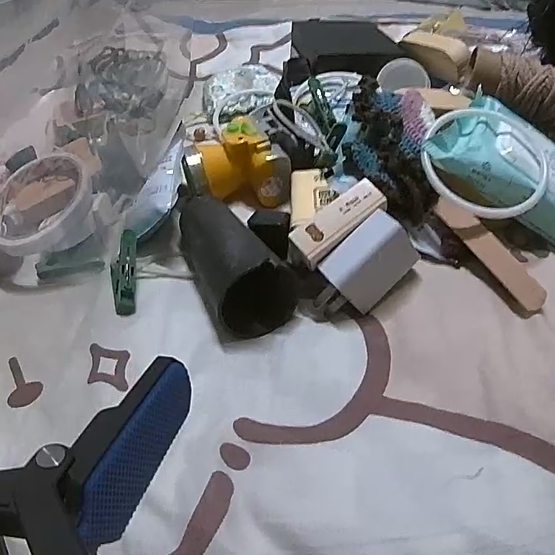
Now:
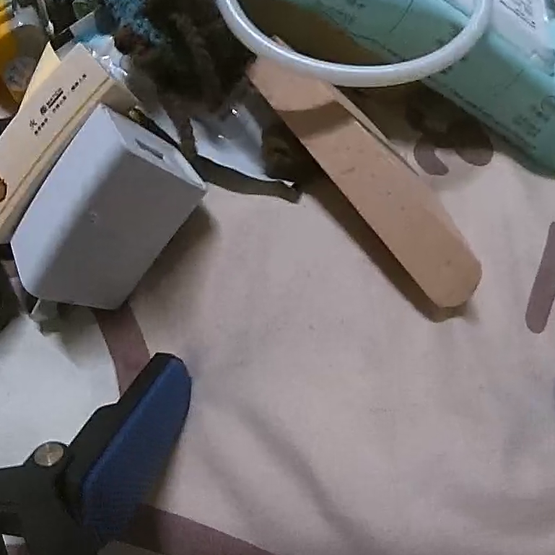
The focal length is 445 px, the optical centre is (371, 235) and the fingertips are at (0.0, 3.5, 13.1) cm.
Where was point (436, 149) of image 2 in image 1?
[521, 251]
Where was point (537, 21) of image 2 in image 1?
out of view
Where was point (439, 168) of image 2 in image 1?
[524, 259]
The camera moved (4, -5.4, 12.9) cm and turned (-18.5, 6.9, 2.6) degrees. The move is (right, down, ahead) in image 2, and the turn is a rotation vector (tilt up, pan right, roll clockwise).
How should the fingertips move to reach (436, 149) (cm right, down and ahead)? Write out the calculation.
In image 1: (521, 251)
Lens distortion: small
With the camera's turn undone = (521, 251) rotated by (18.5, -6.9, -2.6) degrees = (465, 100)
Disparity in y = 100 - 149 = -49 px
Pixels from centre = 100 - 235 = -135 px
Depth = (focal length * move down - pixels from centre * move ahead) / disparity = (445 * (-5.4) - (-135) * 12.9) / (-49) = (-2403 - (-1741.5)) / (-49) = -661.5 / (-49) = 13.5 cm
Right of the camera = (x - centre x) * depth / focal length = (436 - 371) * 13.5 / 445 = 2.0 cm
Down from the camera = (y - centre y) * depth / focal length = (149 - 235) * 13.5 / 445 = -2.6 cm
Offset = (right, down, depth) - fingertips = (2.0, -2.6, 13.5) - (0.0, 3.5, 13.1) = (2.0, -6.1, 0.4) cm
Would closing now pinch that exact spot? no
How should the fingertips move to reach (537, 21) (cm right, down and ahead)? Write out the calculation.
In image 1: out of view, so can't triangulate
Estimated depth ~ 13.7 cm
Right of the camera ~ 5.9 cm
Down from the camera ~ -7.6 cm
Offset = (right, down, depth) - fingertips = (5.9, -7.6, 13.7) - (0.0, 3.5, 13.1) = (5.9, -11.1, 0.6) cm
Would closing now pinch that exact spot? no
